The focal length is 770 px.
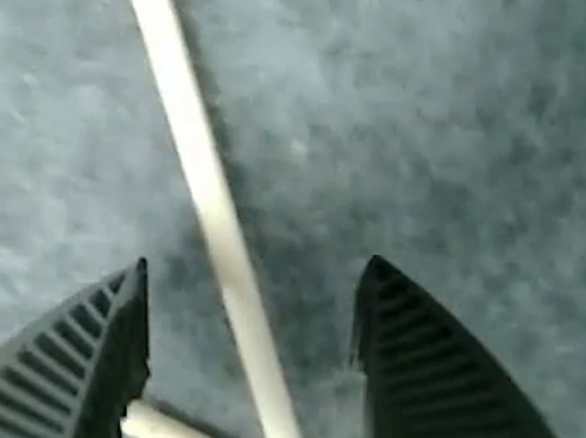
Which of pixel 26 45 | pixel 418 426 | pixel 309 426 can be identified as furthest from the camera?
pixel 309 426

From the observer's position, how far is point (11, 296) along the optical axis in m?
0.133

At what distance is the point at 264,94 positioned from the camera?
128 mm

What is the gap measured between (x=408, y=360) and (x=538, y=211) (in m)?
0.050

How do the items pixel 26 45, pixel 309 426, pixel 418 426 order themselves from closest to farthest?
pixel 418 426 → pixel 26 45 → pixel 309 426

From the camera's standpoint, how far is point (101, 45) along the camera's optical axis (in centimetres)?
12.2

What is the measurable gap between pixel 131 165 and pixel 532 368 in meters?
0.080

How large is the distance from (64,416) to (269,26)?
0.068 m

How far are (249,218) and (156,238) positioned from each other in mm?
16

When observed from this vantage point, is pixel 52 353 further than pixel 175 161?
No

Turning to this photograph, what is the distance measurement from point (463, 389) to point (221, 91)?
60mm

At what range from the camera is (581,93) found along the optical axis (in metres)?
0.133

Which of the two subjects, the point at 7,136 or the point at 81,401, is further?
the point at 7,136

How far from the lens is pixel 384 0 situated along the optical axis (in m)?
0.125

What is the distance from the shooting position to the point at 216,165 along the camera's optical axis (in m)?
0.127

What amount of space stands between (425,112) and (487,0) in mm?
20

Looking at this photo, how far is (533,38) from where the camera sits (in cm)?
13.0

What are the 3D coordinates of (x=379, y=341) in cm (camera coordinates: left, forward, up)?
(-1.1, 10.6, -1.6)

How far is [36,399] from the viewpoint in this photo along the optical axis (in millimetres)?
93

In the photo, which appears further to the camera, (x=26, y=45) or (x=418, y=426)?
(x=26, y=45)

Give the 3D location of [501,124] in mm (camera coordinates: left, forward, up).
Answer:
(-35, 134, 16)

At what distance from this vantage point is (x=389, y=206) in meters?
0.136

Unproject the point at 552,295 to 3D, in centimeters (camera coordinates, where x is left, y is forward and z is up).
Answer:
(-4.5, 14.4, -1.3)
